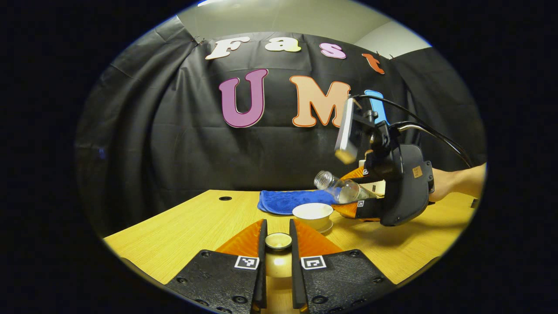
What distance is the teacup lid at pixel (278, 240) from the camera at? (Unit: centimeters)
~11 centimetres
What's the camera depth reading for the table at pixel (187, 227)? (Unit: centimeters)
~24 centimetres
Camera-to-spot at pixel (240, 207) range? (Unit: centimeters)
~42 centimetres
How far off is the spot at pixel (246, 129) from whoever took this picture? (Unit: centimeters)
~62 centimetres
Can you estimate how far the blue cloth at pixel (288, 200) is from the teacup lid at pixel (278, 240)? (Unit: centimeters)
~31 centimetres
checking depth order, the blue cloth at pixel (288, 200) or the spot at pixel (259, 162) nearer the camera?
the blue cloth at pixel (288, 200)
